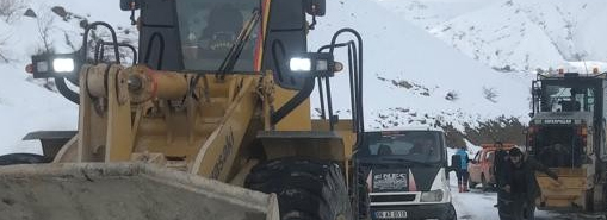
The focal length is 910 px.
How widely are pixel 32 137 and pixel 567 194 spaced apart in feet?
36.7

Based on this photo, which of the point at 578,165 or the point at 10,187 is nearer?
the point at 10,187

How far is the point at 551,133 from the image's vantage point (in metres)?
16.1

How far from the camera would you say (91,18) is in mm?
30303

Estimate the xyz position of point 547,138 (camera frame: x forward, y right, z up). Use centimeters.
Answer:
(1614, 432, -51)

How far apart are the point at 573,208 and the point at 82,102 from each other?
1253cm

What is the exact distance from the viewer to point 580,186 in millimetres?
15526

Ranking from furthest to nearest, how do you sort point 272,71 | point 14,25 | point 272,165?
point 14,25 > point 272,71 > point 272,165

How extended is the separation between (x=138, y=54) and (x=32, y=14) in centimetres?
1949

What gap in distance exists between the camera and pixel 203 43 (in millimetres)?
7095

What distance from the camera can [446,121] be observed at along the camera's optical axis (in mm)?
40385

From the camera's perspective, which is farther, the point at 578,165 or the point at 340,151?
the point at 578,165

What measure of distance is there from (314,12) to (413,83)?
122 ft

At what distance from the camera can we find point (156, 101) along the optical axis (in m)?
5.77

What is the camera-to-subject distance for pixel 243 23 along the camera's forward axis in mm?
7087

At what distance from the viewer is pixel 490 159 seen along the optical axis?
2465 cm

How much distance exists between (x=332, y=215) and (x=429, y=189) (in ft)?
25.4

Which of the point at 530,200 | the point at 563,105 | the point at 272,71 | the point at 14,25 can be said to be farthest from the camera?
the point at 14,25

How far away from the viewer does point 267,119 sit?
638 cm

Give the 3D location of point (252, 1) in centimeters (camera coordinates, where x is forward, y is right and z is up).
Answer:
(714, -40, 85)

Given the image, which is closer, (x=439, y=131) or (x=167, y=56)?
(x=167, y=56)

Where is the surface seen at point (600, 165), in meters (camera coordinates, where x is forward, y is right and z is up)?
(16.63, 5.41, -1.02)

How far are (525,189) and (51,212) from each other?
33.7ft
